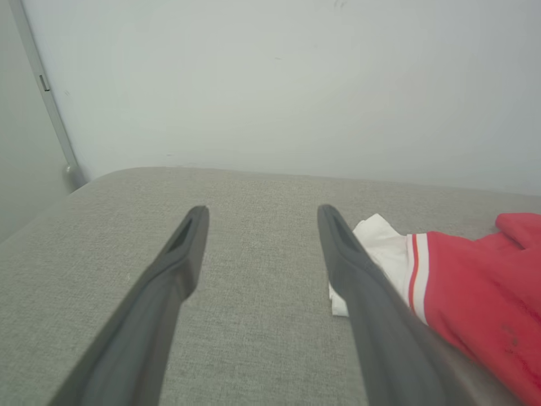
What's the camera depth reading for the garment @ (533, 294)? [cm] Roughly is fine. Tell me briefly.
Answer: In camera coordinates, the garment @ (533, 294) has a depth of 19 centimetres.
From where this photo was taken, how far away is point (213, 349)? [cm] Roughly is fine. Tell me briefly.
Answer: The range from the camera to point (213, 349) is 21 centimetres.
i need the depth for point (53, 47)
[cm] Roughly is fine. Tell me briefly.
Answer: Point (53, 47) has a depth from the camera of 60 centimetres.
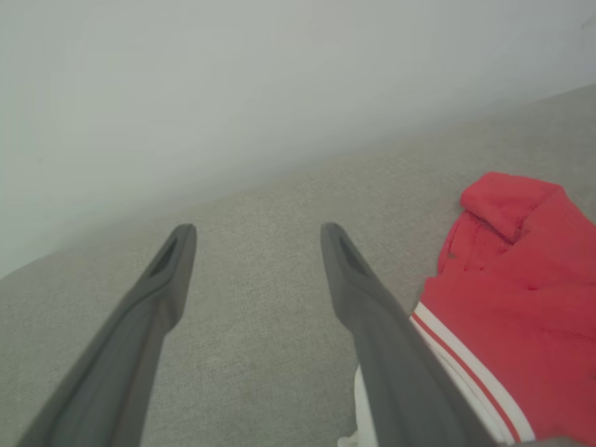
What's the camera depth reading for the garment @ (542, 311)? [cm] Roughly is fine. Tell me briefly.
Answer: In camera coordinates, the garment @ (542, 311) has a depth of 24 centimetres.
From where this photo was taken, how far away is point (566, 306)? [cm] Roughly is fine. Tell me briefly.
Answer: The range from the camera to point (566, 306) is 24 centimetres.
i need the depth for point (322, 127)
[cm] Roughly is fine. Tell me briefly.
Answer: Point (322, 127) has a depth from the camera of 60 centimetres.
